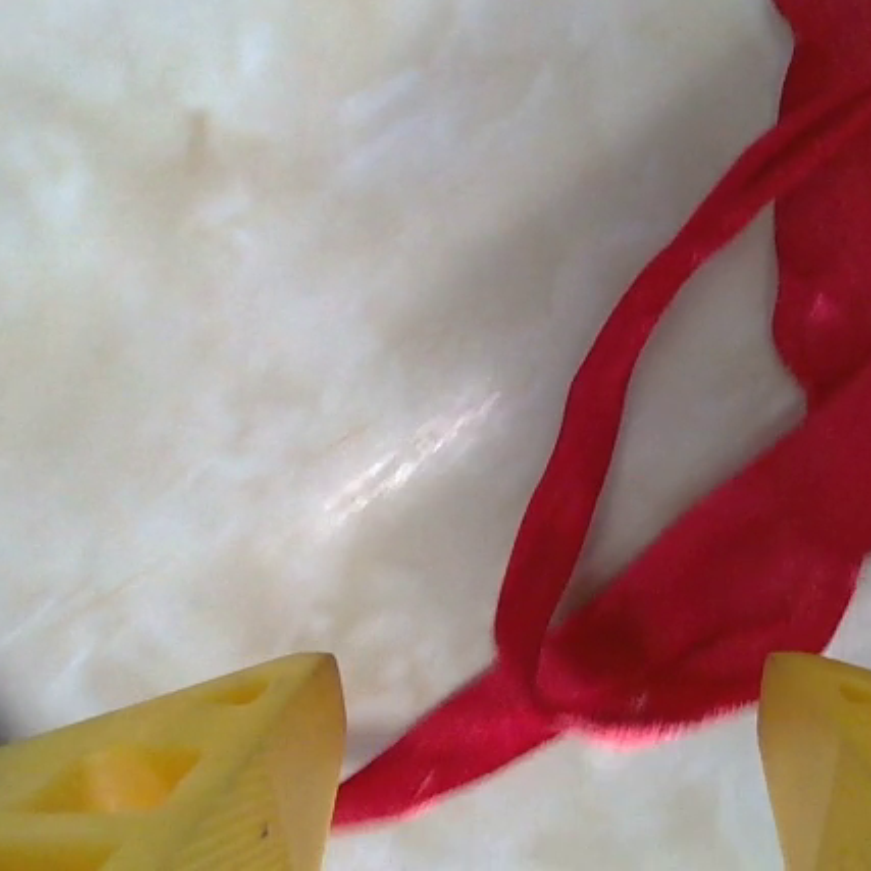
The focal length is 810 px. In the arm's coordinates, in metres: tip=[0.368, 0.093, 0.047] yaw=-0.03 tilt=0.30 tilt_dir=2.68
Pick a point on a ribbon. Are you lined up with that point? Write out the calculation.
Ribbon: at (792, 525)
Going straight down, the gripper lands at: (616, 537)
Error right in the image: about 0.026 m
Error up in the image: about 0.006 m
Image right, in the arm's axes = (cos(yaw), sin(yaw)) = (cos(-0.03), sin(-0.03)) = (1.000, -0.030)
Image up, in the arm's axes = (-sin(yaw), cos(yaw)) = (0.030, 1.000)
Move = error right * image right + error up * image up = 0.026 * (1.000, -0.030) + 0.006 * (0.030, 1.000) = (0.026, 0.005) m
Goal = tip + move = (0.368, 0.093) + (0.026, 0.005) = (0.394, 0.098) m
Length of the move = sqrt(0.026^2 + 0.005^2) = 0.026 m
Lined up (within 0.02 m)? 0.026 >= 0.02, so no
